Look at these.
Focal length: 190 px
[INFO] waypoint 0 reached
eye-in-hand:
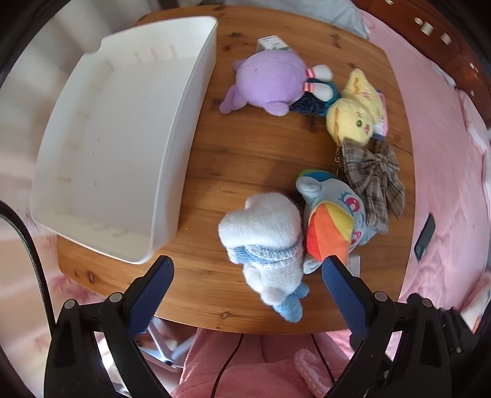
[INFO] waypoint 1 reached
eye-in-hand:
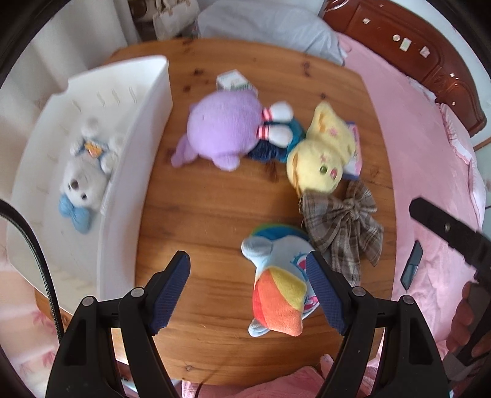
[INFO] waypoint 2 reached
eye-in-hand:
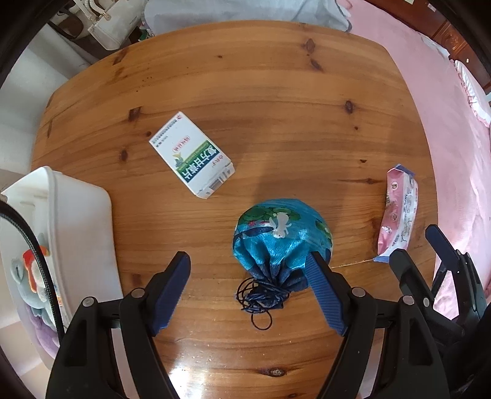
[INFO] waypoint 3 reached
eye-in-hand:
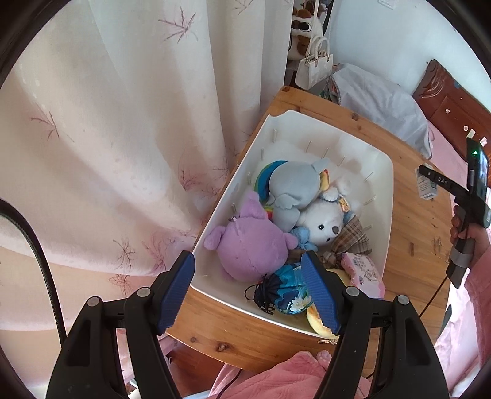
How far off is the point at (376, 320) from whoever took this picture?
0.061 m
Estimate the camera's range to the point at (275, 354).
0.210 m
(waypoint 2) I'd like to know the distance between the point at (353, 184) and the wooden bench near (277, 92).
0.121 m
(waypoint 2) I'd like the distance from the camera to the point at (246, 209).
0.161 m
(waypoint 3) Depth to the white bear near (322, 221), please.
0.236 m
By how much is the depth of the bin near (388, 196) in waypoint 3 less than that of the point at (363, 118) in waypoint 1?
0.063 m
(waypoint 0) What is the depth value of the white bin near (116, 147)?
0.246 m
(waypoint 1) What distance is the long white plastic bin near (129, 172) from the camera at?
0.158 m
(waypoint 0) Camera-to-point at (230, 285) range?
0.246 m
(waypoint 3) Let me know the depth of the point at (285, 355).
0.209 m
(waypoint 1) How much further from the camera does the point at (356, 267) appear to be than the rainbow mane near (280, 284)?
0.049 m
